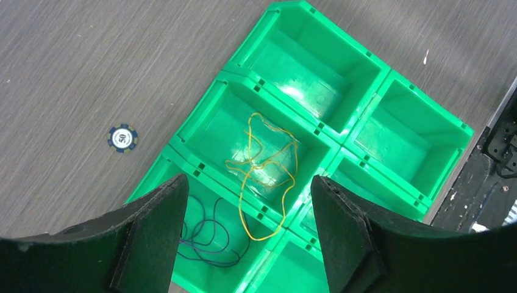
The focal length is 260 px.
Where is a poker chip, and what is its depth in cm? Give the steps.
Pixel: (122, 135)
Opposite edges: (110, 130), (135, 146)
Apparent span = √((135 − 110)² + (146 − 130)²) = 30 px
Actual span ≈ 4.0 cm
Depth = focal length × actual span ÷ apparent span = 260 × 4.0 ÷ 30 = 34.7 cm
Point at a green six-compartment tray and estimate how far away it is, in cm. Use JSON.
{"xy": [381, 140], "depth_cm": 41.0}
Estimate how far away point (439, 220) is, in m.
0.421
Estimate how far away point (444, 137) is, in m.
0.381
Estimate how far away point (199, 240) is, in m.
0.370
